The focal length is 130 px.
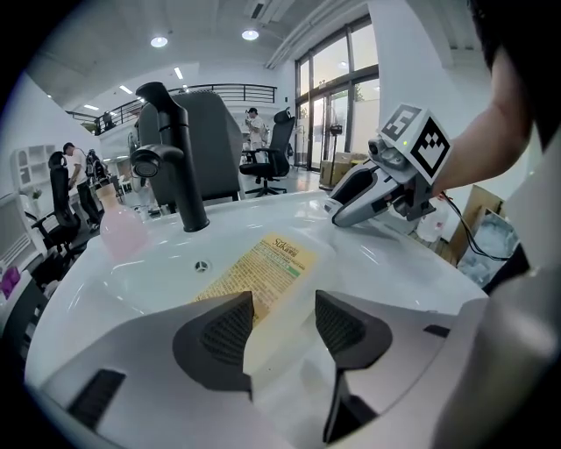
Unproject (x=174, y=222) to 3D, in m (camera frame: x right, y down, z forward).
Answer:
(-0.197, -0.008, 0.204)

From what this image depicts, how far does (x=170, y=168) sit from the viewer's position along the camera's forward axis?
137mm

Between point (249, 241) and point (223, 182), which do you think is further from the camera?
point (223, 182)

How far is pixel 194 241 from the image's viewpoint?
0.173m

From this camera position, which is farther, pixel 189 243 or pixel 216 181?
pixel 216 181

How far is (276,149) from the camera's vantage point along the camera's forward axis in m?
1.261

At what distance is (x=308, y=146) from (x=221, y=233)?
4.743 metres

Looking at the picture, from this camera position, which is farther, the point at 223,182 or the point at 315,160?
the point at 315,160

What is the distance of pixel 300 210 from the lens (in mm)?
250

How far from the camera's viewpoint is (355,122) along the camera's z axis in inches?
97.09

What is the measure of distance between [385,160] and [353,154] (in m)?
3.089

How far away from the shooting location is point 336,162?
2.376 meters

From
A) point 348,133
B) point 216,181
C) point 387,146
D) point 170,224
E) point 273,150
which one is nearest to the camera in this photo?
point 387,146

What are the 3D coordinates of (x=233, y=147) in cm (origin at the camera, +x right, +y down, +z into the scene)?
(-19.9, -31.9, 47.1)

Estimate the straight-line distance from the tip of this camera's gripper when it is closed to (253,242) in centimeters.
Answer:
8.7

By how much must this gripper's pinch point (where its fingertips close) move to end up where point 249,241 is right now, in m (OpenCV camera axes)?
(-0.054, -0.033, 0.068)

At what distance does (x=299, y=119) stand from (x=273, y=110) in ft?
4.641

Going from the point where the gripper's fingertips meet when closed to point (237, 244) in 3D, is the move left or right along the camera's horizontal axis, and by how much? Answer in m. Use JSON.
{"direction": "left", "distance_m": 0.071}

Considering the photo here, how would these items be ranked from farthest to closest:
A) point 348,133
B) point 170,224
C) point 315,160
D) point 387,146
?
point 315,160 > point 348,133 > point 170,224 > point 387,146

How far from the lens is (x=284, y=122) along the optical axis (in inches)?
54.52

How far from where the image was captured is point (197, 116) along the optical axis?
0.333m

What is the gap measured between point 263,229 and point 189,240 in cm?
11.3

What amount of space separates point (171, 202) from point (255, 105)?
19.392 ft

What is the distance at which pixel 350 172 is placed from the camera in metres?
0.208

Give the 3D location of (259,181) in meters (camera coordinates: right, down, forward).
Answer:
(-0.289, -0.572, 1.595)

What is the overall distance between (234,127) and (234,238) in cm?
50.3
